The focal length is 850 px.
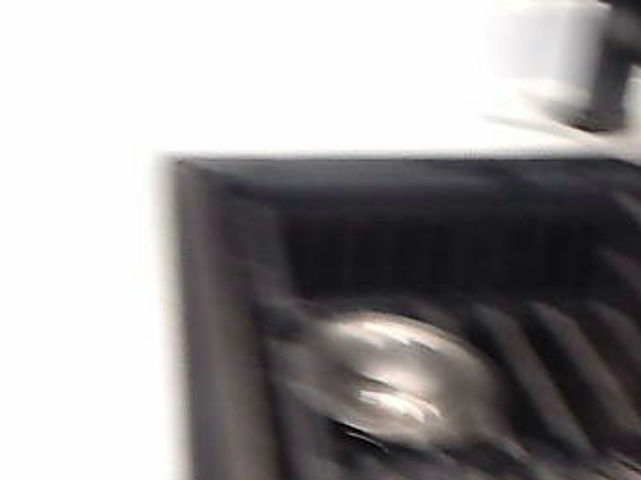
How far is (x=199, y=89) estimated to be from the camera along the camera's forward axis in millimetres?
517

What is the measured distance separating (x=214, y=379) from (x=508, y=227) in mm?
208

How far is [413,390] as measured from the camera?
14.09 inches

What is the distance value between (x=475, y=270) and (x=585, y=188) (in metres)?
0.068

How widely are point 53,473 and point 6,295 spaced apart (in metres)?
0.096

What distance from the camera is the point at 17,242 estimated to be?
341mm

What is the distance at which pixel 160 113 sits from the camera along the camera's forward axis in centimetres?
47.9

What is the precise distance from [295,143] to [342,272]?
80 mm

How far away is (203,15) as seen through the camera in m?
0.505

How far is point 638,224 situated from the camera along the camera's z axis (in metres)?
0.419

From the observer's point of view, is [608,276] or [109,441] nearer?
[109,441]

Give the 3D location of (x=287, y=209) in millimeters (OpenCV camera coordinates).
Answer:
(-15, -14, 397)

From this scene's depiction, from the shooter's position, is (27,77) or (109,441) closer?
(109,441)

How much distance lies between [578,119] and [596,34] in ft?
0.163

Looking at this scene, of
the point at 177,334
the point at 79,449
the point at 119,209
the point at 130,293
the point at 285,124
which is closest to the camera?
the point at 79,449

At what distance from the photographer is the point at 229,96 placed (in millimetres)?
513

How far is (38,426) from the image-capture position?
24.7 centimetres

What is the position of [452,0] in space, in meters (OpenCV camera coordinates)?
(0.080, -0.144, 0.524)

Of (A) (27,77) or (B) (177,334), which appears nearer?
(B) (177,334)

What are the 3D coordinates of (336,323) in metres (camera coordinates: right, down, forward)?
(0.008, 0.039, 0.400)

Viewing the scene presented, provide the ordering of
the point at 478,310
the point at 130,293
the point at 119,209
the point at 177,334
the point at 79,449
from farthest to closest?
1. the point at 478,310
2. the point at 119,209
3. the point at 130,293
4. the point at 177,334
5. the point at 79,449

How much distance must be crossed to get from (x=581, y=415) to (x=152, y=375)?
7.98 inches

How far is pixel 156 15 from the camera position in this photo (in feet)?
1.643
